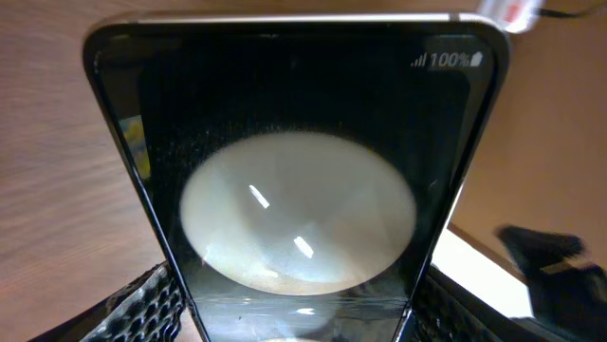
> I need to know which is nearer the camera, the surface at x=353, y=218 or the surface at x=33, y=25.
surface at x=353, y=218
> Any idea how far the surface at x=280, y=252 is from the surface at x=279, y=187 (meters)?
0.020
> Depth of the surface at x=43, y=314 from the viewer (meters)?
0.161
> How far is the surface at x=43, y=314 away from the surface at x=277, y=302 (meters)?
0.150
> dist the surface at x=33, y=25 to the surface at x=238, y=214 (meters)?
0.100
